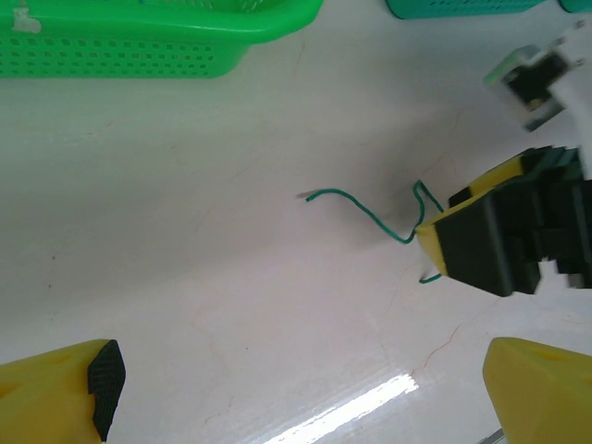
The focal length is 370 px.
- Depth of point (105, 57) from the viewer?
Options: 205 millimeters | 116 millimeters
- 205 millimeters
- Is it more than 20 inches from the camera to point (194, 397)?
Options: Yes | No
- No
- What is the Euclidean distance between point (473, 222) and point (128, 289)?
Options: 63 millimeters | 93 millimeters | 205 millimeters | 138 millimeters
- 205 millimeters
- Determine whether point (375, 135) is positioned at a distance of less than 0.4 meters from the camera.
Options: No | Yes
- Yes
